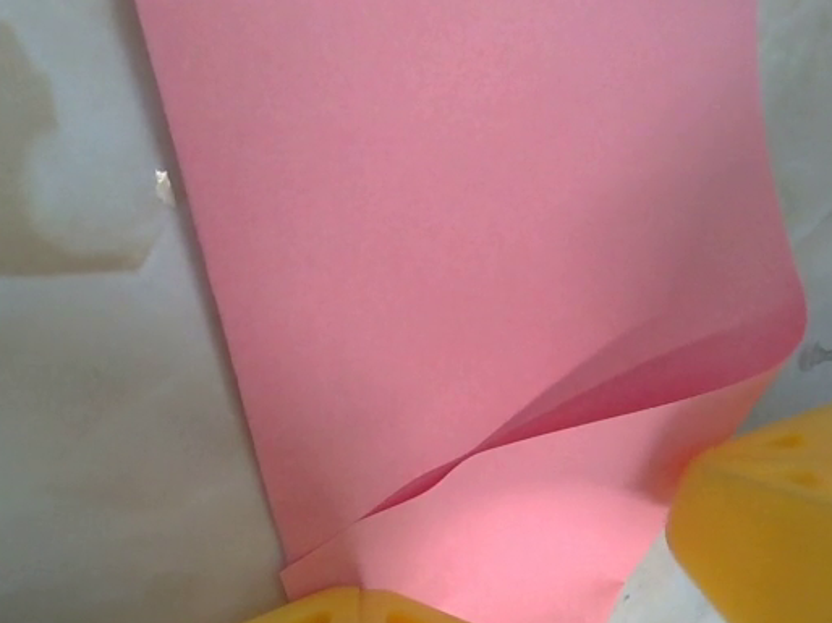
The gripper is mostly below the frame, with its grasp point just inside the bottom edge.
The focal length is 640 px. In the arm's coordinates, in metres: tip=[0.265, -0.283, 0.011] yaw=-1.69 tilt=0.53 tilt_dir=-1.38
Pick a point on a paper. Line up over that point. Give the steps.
Paper: pixel (488, 219)
Spot straight below the gripper: (358, 618)
Error right in the image: about 0.019 m
Error up in the image: about 0.057 m
Image right, in the arm's axes = (cos(yaw), sin(yaw)) = (cos(-1.69), sin(-1.69)) = (-0.119, -0.993)
Image up, in the arm's axes = (-sin(yaw), cos(yaw)) = (0.993, -0.119)
Move = error right * image right + error up * image up = 0.019 * (-0.119, -0.993) + 0.057 * (0.993, -0.119) = (0.054, -0.026) m
New position = tip + move = (0.265, -0.283) + (0.054, -0.026) = (0.319, -0.309) m
Distance to move = sqrt(0.054^2 + (-0.026)^2) = 0.060 m
Lined up before the move (within 0.02 m)? 0.060 >= 0.02, so no
